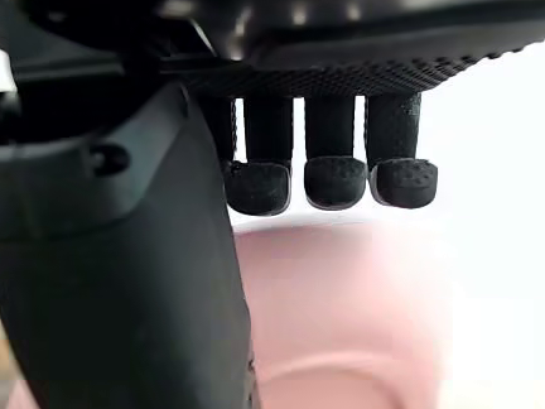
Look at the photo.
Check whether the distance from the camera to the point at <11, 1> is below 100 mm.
Yes

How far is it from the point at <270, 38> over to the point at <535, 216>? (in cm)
43 cm

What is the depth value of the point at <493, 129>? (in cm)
42 cm

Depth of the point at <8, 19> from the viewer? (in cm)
5 cm

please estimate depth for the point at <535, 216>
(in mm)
383 mm

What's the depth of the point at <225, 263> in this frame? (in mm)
64 mm

